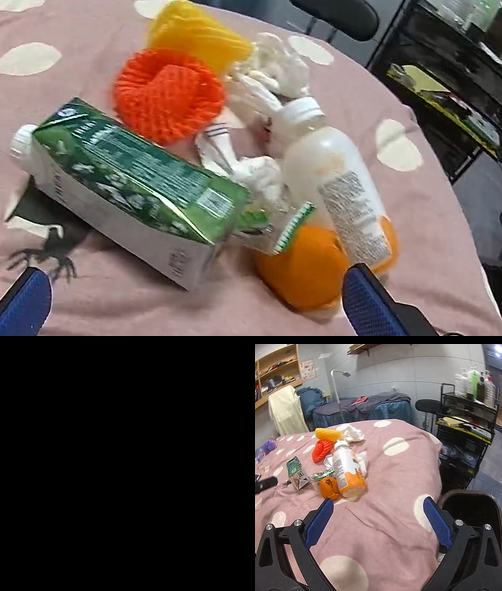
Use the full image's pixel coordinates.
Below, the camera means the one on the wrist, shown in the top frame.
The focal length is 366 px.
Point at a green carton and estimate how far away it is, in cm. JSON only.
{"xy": [131, 183], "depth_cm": 17.1}
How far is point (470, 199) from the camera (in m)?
2.049
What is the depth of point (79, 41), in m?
0.361
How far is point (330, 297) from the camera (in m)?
0.211
